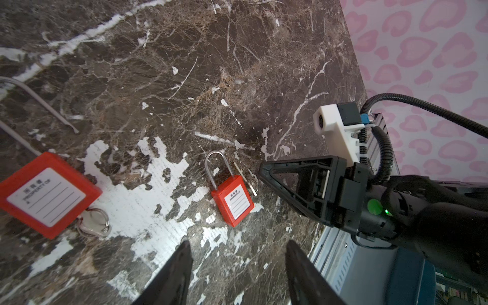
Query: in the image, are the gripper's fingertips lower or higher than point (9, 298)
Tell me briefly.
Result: In the image, the gripper's fingertips appear higher than point (9, 298).
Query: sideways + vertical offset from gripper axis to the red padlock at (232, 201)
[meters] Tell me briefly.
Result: Move the gripper 0.004 m left and 0.052 m down.
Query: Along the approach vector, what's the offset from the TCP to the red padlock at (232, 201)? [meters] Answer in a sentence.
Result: Depth-wise, along the approach, the red padlock at (232, 201) lies in front of the fingers by 0.096 m.
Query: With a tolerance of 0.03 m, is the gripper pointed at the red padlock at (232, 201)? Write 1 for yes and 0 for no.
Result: 0
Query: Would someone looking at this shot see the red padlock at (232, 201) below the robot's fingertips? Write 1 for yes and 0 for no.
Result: 0.
